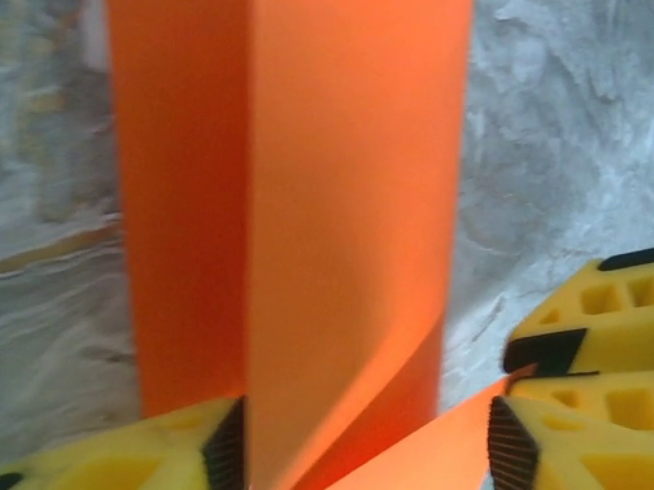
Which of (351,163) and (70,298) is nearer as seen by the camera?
(70,298)

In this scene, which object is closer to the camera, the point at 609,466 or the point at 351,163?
the point at 609,466

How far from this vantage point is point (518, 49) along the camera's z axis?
0.530 feet

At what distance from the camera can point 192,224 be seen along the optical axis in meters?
0.092

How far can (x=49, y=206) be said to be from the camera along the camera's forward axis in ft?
0.254

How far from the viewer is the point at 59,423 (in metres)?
0.085

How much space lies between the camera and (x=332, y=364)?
0.386 feet

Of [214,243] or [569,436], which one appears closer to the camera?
[569,436]

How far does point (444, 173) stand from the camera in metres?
0.140

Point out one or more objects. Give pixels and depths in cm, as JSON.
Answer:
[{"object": "paper", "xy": [345, 182], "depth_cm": 10.7}]

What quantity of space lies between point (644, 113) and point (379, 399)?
9.47 inches

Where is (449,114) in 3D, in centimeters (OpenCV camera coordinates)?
(3.3, -3.5, 13.5)

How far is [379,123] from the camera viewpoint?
11.1 centimetres

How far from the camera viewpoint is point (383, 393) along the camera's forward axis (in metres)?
0.138

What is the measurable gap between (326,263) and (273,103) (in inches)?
1.38

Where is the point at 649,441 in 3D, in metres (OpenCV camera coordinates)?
(0.045, 0.027, 0.068)

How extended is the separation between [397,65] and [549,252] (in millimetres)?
135
